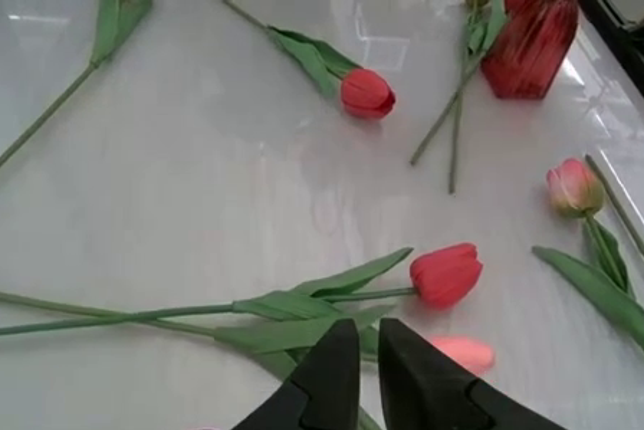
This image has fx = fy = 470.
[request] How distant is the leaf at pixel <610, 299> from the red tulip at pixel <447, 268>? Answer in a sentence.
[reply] The red tulip at pixel <447, 268> and the leaf at pixel <610, 299> are 125 millimeters apart.
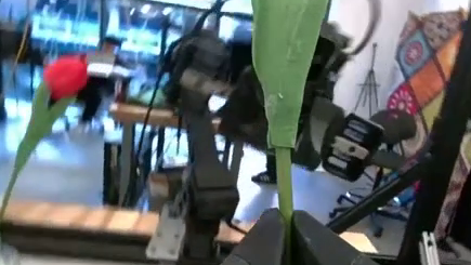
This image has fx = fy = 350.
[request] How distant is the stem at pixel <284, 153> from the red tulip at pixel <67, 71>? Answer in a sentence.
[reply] The red tulip at pixel <67, 71> and the stem at pixel <284, 153> are 333 millimeters apart.
